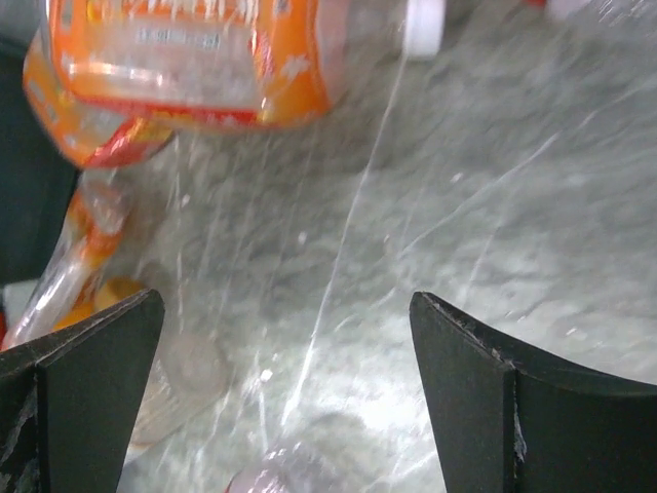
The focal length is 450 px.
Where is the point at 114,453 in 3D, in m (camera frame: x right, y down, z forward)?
(-0.055, 0.053, 0.110)

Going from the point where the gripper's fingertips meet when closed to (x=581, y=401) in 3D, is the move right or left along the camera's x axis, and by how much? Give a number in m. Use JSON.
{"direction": "right", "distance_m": 0.047}

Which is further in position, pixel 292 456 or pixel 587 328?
pixel 292 456

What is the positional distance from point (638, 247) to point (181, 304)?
0.285 meters

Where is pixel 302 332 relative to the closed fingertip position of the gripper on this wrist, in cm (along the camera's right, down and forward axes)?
(-0.2, 3.5, 12.6)

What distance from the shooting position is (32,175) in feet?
1.206

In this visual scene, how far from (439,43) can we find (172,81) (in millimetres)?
127

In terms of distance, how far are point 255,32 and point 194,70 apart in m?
0.034

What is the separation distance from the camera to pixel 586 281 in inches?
7.67

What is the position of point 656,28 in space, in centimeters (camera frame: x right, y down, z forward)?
(12.9, -8.6, 18.1)

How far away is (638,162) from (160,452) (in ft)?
1.217

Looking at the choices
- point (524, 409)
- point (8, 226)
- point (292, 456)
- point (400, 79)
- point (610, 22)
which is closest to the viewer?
point (524, 409)

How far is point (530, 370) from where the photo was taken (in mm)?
80

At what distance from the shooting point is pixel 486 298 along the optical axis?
0.217 metres

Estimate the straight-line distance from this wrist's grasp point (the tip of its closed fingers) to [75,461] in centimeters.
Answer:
7.5

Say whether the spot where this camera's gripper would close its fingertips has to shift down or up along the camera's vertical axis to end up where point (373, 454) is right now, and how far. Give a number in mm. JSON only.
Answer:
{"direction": "down", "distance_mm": 98}

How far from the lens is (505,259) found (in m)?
0.212

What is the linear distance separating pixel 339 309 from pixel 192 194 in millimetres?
147

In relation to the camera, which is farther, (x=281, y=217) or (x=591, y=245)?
(x=281, y=217)

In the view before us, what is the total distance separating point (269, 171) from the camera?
28.7cm

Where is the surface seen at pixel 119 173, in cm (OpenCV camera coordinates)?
(-18.1, -6.4, 37.4)

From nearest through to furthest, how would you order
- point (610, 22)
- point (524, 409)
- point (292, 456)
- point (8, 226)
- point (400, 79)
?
point (524, 409), point (610, 22), point (400, 79), point (292, 456), point (8, 226)

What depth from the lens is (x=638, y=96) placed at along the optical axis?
0.604 feet

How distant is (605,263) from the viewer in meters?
0.191

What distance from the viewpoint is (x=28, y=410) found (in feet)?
0.247

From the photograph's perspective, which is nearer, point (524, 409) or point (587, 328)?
point (524, 409)

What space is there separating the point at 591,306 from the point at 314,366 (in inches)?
5.91
